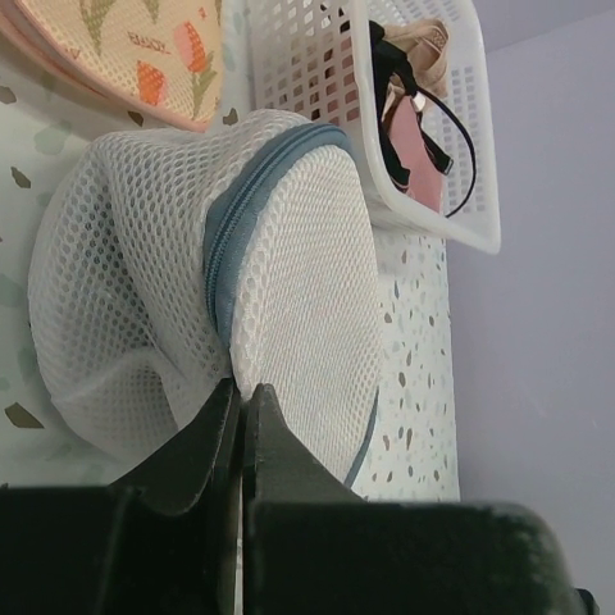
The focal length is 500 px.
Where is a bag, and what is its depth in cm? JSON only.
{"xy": [199, 259], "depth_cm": 13.6}
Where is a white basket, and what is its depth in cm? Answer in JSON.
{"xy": [310, 69], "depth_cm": 31.1}
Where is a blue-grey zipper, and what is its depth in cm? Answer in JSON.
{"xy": [282, 153], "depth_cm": 14.7}
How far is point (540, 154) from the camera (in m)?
0.73
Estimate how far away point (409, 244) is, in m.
0.61
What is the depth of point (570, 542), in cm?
66.2
